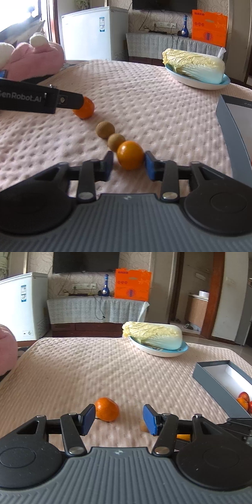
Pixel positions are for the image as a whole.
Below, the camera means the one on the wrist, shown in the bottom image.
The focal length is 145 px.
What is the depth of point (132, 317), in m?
1.666
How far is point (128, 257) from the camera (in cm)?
155.4
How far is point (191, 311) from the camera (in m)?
2.925
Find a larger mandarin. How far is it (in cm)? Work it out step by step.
Position in the image: (107, 410)
Edges: (106, 397), (108, 422)
Span in pixels = √((108 − 106)² + (422 − 397)²) = 25 px
Actual span ≈ 3.9 cm
Distance from the camera = focal length × actual span ÷ span in pixels = 145 × 3.9 ÷ 25 = 22.6 cm
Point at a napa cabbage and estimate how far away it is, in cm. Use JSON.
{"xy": [154, 335], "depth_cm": 43.2}
